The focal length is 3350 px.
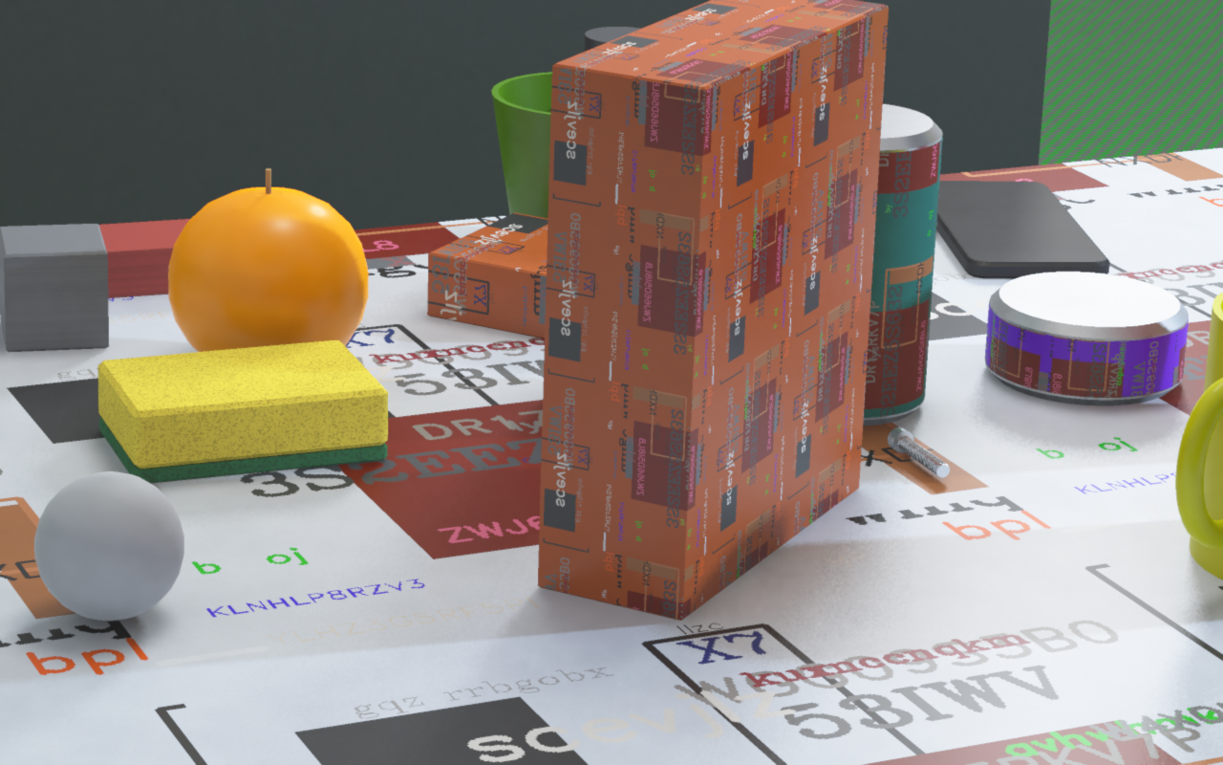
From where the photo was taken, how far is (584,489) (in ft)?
3.878

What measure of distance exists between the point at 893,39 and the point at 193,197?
0.446 m

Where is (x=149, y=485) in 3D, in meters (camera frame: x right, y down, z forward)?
(-0.159, 0.035, 1.156)

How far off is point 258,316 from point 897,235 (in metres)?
0.262

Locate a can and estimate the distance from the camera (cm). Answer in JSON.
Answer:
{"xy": [1086, 338], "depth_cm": 139.8}

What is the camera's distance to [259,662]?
113.4cm

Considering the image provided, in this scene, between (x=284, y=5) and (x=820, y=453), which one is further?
(x=284, y=5)

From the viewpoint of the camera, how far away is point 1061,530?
1274mm

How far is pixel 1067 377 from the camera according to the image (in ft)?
4.609

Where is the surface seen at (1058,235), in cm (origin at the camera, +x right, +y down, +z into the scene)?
(21.6, -7.1, 162.1)

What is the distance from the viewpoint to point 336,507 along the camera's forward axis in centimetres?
127.2

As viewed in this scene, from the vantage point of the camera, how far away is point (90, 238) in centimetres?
144.1

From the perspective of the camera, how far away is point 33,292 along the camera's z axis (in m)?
1.423

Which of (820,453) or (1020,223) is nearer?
(820,453)

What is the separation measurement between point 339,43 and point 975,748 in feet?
2.923

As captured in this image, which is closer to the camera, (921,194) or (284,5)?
(921,194)

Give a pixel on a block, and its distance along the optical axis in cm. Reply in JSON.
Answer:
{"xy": [53, 288], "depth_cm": 142.4}

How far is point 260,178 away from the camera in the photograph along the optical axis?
1.885m

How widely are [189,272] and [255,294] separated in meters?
0.032
